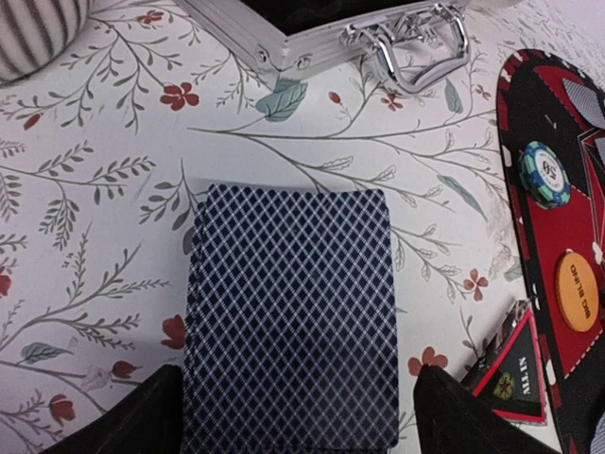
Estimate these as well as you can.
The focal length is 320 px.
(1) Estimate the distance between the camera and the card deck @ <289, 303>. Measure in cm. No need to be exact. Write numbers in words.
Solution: Nine centimetres
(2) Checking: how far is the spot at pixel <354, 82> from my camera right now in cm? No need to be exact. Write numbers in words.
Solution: Sixteen centimetres
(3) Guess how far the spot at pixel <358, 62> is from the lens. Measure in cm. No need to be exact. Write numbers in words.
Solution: Seventeen centimetres
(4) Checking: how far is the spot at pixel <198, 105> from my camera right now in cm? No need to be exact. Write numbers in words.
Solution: Fourteen centimetres
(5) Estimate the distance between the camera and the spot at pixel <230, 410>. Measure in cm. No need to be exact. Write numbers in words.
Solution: Eight centimetres
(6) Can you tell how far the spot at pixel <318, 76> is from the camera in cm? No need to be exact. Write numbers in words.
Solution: Sixteen centimetres
